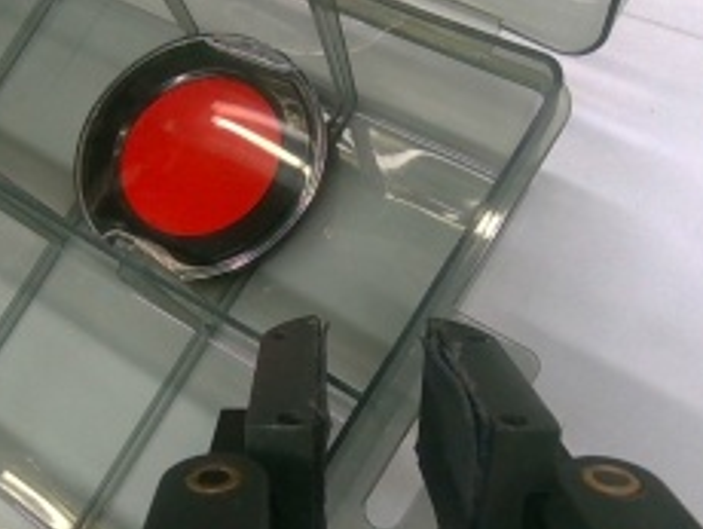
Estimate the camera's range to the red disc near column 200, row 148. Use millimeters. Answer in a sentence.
The red disc near column 200, row 148 appears at a camera distance of 155 millimetres.
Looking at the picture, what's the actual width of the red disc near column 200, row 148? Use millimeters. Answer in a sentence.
The width of the red disc near column 200, row 148 is 40 millimetres.
